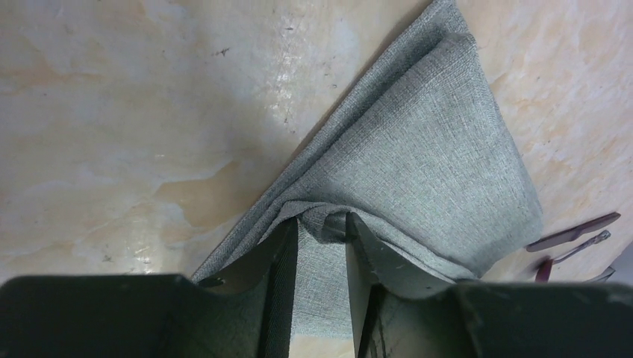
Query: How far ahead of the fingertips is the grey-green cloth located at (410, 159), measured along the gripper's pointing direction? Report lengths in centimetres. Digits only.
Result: 3.2
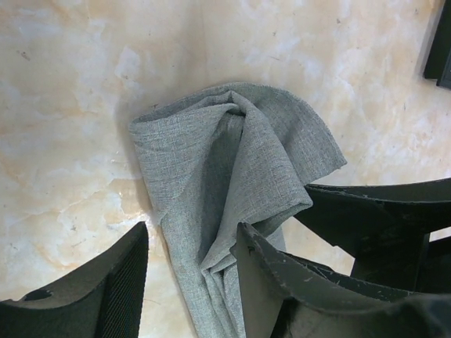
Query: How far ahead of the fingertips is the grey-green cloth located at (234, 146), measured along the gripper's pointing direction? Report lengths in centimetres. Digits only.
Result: 8.7
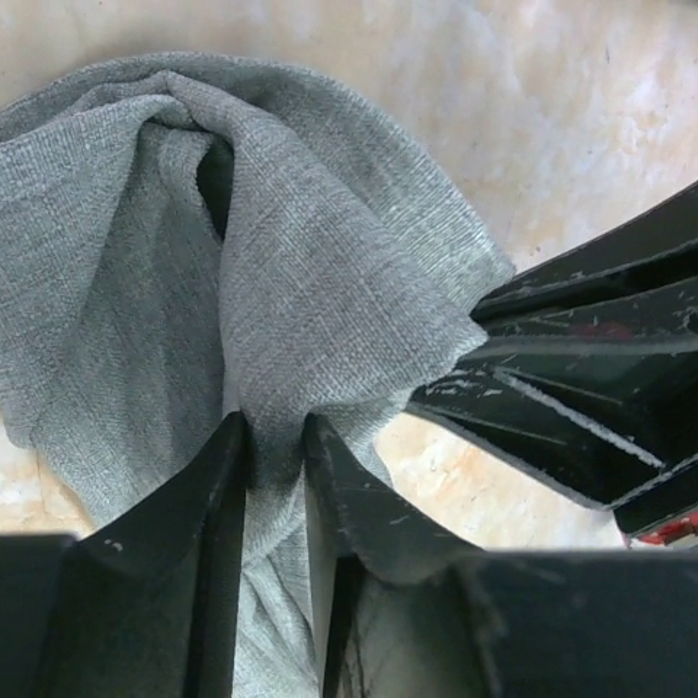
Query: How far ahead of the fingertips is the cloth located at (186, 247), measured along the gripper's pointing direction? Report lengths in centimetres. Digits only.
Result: 4.0
